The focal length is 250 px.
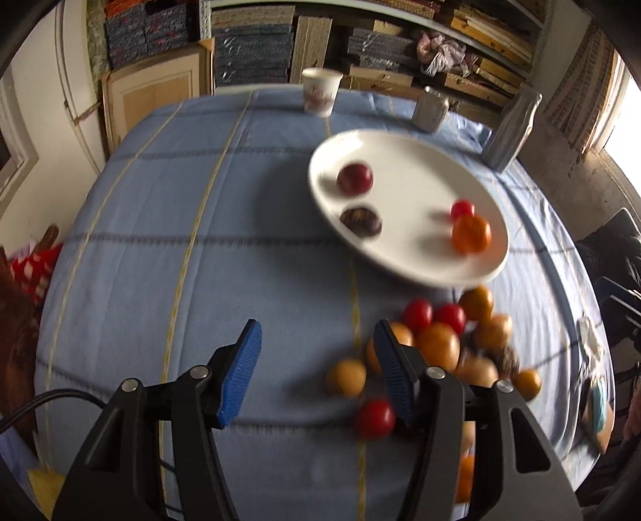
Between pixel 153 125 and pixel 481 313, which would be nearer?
pixel 481 313

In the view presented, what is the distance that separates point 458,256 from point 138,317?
330 mm

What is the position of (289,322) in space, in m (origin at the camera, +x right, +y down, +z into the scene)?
(-0.023, 0.047, 0.196)

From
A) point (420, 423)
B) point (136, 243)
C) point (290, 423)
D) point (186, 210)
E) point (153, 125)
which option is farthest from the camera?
point (153, 125)

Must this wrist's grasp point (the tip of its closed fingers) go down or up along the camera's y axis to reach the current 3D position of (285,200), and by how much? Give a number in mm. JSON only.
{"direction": "up", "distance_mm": 106}

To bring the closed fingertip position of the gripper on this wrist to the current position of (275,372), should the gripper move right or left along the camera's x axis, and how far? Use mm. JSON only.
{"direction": "left", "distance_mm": 31}

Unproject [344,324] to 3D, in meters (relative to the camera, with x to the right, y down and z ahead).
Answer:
(0.023, 0.049, 0.199)

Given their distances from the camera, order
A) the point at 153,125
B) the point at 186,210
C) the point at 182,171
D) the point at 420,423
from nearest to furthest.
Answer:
1. the point at 420,423
2. the point at 186,210
3. the point at 182,171
4. the point at 153,125

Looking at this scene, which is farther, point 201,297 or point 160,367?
point 201,297

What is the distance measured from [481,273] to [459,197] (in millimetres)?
143

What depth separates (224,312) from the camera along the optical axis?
0.633ft

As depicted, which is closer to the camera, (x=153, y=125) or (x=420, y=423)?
(x=420, y=423)

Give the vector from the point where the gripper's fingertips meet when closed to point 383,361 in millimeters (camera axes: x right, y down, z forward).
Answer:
(30, 8, -30)

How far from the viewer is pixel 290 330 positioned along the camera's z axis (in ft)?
0.631

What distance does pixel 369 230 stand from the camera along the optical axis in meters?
0.216

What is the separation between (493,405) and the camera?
5.4 centimetres

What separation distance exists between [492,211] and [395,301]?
0.656 ft

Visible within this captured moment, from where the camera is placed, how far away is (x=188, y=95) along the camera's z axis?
846mm

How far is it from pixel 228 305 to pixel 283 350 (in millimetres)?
60

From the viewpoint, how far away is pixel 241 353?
8.9cm

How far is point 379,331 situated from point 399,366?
0.097 feet

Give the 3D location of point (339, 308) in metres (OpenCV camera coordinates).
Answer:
(0.019, 0.038, 0.206)

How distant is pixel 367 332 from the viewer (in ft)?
0.647

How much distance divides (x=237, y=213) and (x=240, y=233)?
0.028 m

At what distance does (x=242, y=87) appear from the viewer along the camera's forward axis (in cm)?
98.5

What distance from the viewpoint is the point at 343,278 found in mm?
222

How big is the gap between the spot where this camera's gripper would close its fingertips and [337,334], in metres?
0.069
